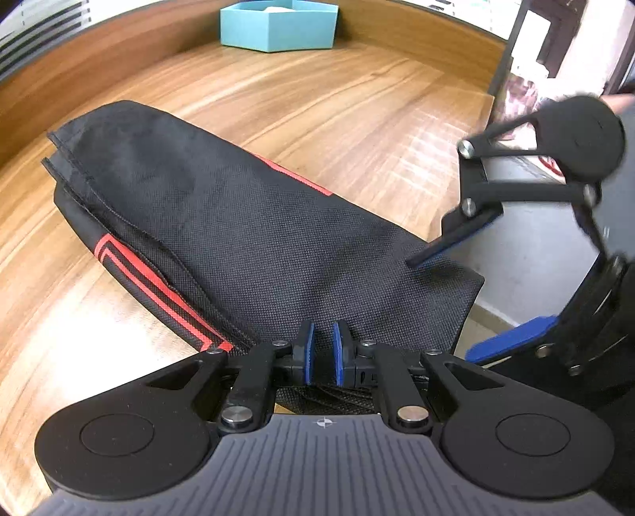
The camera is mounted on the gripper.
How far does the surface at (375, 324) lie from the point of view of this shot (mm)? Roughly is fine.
approx. 144 mm

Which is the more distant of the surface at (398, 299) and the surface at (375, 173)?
the surface at (375, 173)

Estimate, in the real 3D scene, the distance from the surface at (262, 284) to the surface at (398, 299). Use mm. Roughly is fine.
approx. 70 mm

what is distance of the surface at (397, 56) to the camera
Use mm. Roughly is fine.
approx. 505 mm

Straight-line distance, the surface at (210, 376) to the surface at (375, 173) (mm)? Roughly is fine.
approx. 216 mm

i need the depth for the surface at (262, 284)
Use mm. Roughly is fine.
approx. 147 mm

